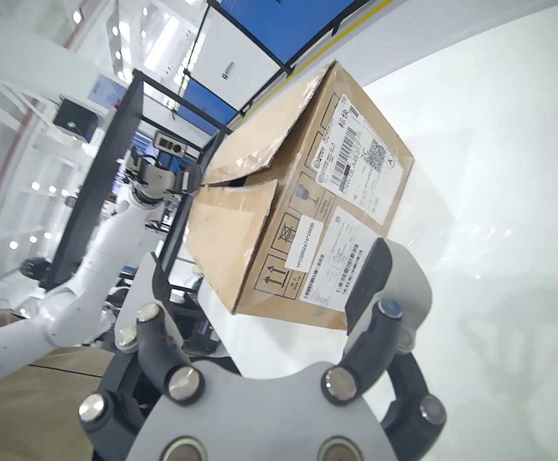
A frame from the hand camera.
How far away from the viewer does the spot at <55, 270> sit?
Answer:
About 0.660 m.
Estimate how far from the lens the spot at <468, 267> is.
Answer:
Close to 0.188 m.
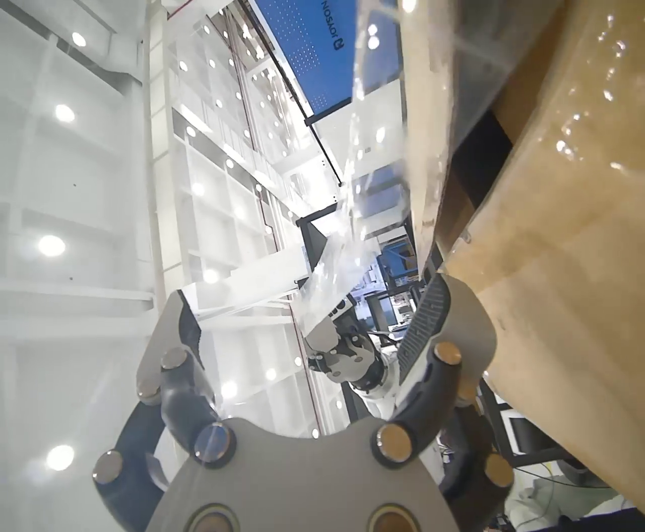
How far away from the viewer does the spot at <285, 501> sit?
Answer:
About 0.061 m.
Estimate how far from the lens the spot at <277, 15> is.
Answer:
Close to 1.591 m.
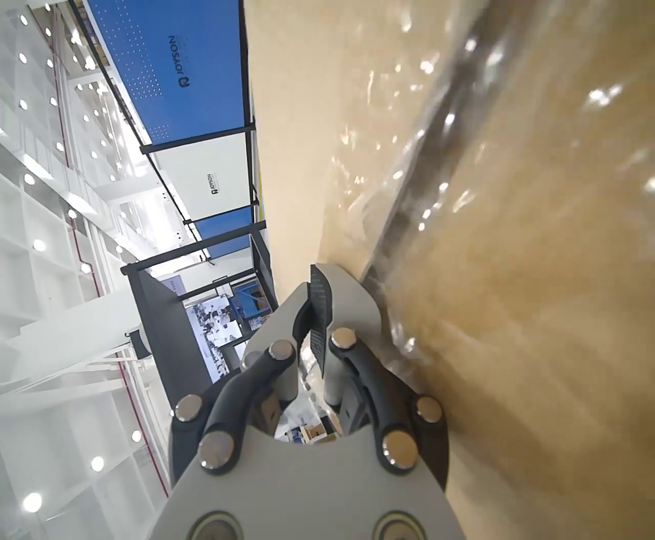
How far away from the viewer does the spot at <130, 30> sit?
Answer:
About 1.391 m.
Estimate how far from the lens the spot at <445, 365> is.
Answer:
Close to 0.085 m.
